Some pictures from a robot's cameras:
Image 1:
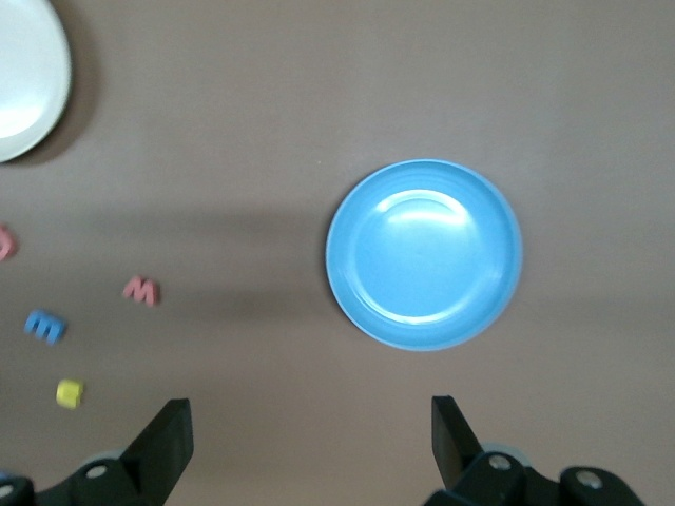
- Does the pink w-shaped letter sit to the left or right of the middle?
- left
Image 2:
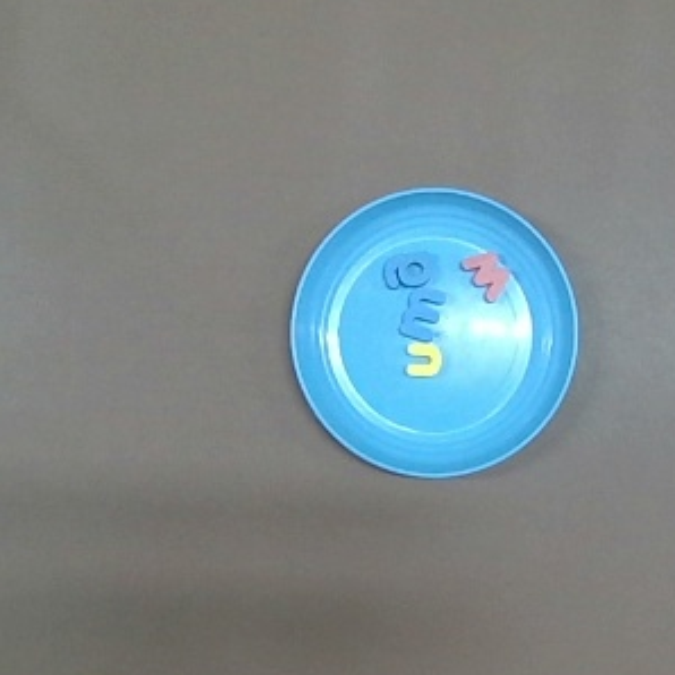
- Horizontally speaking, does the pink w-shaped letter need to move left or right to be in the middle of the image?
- left
